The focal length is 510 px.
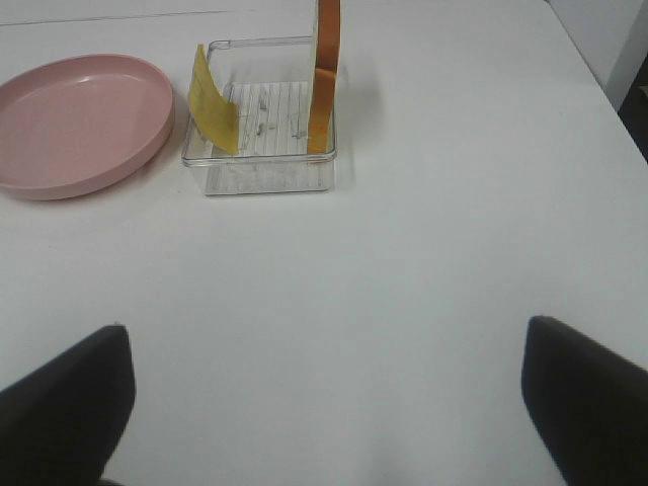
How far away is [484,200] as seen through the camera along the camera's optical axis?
441 millimetres

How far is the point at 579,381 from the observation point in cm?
9.8

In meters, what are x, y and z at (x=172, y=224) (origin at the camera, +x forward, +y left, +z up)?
(0.447, 0.134, 0.001)

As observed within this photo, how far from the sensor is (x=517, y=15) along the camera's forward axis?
623mm

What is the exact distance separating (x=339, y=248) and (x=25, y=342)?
0.247 m

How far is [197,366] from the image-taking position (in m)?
0.359

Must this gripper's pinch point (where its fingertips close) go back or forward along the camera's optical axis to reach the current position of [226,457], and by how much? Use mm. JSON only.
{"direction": "forward", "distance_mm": 199}

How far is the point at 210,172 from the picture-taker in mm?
441

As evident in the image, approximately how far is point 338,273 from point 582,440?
306mm

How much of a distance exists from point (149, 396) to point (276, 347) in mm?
91

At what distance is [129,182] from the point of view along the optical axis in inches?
19.05

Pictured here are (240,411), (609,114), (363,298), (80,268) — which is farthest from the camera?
(609,114)

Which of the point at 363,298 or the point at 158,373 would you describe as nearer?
the point at 158,373

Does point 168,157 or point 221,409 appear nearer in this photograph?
point 221,409

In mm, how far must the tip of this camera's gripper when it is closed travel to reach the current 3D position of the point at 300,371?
242

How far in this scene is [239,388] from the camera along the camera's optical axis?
34.7cm

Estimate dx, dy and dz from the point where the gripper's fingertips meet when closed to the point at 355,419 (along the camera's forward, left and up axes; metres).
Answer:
(0.208, -0.020, -0.094)

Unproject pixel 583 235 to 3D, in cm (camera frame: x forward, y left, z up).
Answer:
(41.1, -20.9, -0.8)

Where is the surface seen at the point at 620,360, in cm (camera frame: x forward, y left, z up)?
(9.6, -5.5, -2.5)

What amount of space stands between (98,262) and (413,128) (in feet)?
1.040

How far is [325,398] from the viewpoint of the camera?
33.9 centimetres

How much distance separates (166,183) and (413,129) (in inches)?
9.71

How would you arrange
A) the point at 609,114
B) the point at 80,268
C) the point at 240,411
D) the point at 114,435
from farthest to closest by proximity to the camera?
1. the point at 609,114
2. the point at 80,268
3. the point at 240,411
4. the point at 114,435

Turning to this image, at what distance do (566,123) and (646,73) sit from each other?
90 millimetres

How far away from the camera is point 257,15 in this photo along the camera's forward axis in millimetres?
668

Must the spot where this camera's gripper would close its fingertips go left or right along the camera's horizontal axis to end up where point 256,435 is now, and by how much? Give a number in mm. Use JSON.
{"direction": "left", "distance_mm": 43}
